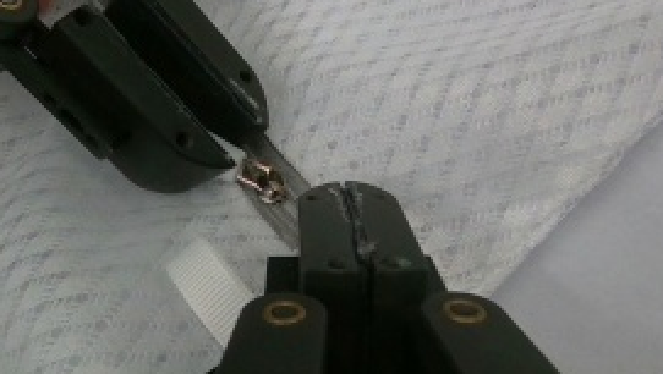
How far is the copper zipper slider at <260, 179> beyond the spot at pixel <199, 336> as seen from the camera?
0.024 m

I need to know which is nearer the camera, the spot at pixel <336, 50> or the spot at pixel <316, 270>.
The spot at pixel <316, 270>

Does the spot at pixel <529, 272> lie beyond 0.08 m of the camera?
Yes

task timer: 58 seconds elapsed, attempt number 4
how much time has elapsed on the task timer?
the task timer shows 58 seconds elapsed.

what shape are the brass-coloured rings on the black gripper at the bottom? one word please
round

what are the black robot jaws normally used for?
gripping and holding things

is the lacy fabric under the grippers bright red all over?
no, the lacy fabric is white.

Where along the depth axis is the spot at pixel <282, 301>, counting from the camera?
0.069 m

